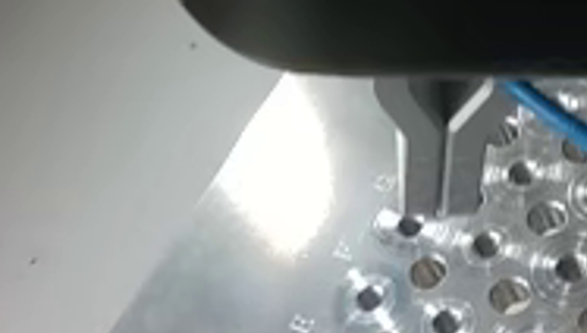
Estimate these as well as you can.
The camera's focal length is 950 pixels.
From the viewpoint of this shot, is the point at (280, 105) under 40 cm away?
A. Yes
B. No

A.

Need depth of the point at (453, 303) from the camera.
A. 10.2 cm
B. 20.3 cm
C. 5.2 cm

B.

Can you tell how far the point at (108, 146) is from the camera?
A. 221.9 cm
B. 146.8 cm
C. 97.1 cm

B.

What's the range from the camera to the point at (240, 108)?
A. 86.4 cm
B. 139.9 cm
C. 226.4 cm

B.

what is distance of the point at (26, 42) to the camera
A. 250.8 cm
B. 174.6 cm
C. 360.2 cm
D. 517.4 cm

B.

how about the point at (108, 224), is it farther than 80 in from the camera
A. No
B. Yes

A.

